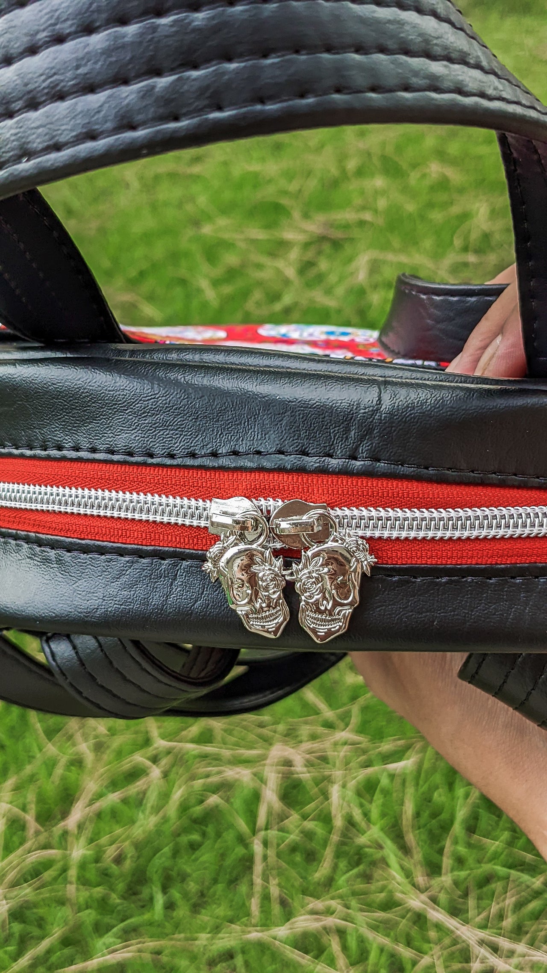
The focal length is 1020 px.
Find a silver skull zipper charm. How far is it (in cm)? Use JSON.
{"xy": [247, 566], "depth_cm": 27.4}
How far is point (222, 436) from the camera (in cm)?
27.8
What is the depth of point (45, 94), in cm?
22.9
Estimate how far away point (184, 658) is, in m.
0.326
